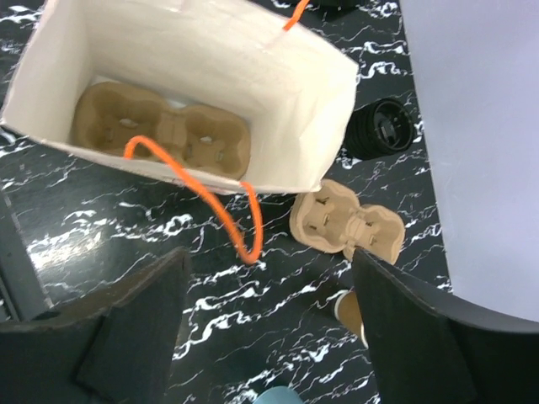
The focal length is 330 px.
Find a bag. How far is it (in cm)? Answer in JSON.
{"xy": [223, 54], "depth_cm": 30.6}
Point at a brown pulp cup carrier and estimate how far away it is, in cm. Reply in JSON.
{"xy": [330, 222], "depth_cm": 54.9}
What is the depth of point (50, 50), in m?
0.205
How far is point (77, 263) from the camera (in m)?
0.429
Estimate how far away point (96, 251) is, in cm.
43.7
